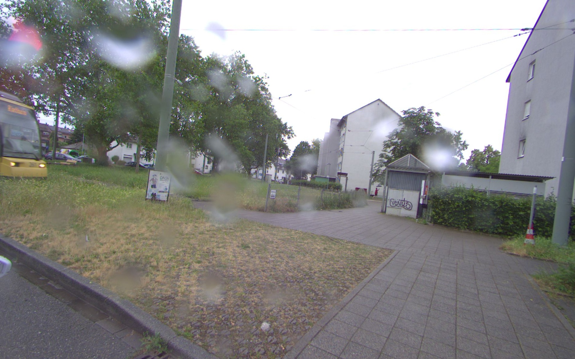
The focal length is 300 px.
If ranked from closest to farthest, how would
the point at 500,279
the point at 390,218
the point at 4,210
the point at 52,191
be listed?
the point at 500,279
the point at 4,210
the point at 52,191
the point at 390,218

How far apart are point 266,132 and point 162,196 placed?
33948mm

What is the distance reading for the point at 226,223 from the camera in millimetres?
8262

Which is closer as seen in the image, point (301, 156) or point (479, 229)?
point (479, 229)

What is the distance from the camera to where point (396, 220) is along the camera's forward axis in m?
13.3

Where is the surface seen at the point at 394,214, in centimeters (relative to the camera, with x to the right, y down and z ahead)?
(566, 141, 1584)

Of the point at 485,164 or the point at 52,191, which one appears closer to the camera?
the point at 52,191

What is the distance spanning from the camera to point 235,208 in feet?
39.9

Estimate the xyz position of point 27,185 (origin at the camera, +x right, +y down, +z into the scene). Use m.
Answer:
(-7.19, -0.05, 8.13)

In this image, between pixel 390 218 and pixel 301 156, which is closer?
pixel 390 218

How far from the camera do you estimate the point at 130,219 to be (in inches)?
279

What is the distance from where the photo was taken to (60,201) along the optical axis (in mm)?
6955

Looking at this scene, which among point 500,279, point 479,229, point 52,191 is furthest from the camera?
point 479,229

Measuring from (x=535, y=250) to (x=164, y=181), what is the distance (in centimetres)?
1070

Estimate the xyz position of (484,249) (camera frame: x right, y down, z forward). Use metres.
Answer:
(5.59, 1.69, 8.44)

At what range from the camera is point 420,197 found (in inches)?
608

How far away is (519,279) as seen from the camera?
5.61 metres

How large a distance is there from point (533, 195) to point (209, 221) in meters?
12.4

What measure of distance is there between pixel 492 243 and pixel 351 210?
8103mm

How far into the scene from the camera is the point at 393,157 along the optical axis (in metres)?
44.2

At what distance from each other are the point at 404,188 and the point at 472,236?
5.61 meters

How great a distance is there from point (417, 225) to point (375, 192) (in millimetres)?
32499

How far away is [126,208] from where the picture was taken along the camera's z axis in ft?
26.1
